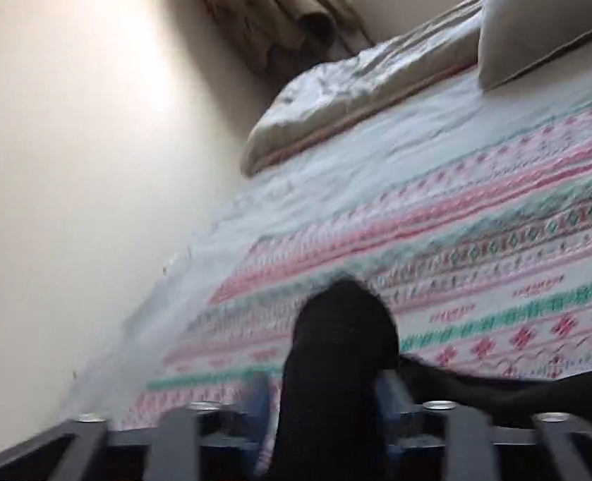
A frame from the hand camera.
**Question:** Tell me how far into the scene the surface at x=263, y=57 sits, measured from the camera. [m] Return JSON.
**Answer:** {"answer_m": 2.21}

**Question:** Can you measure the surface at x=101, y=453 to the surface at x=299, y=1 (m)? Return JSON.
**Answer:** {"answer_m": 2.25}

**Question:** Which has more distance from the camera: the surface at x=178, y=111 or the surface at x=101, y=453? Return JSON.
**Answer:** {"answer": "surface at x=178, y=111"}

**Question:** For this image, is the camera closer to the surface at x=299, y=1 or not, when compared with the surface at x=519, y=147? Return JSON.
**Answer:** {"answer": false}

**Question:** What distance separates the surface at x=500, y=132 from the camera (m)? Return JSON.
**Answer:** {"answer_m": 0.58}

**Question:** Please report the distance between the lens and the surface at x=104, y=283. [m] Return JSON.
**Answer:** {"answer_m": 1.54}

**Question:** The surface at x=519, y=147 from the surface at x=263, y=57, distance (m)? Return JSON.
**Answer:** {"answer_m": 1.88}

